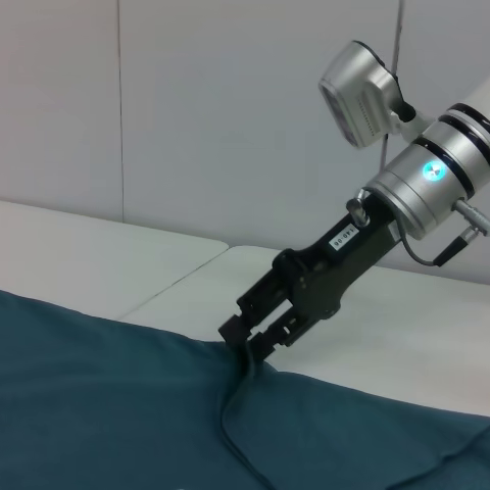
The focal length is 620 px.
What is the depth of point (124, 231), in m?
0.93
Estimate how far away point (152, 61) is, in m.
0.89
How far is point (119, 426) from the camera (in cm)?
45.3
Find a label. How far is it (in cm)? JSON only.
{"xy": [348, 234], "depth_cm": 48.7}
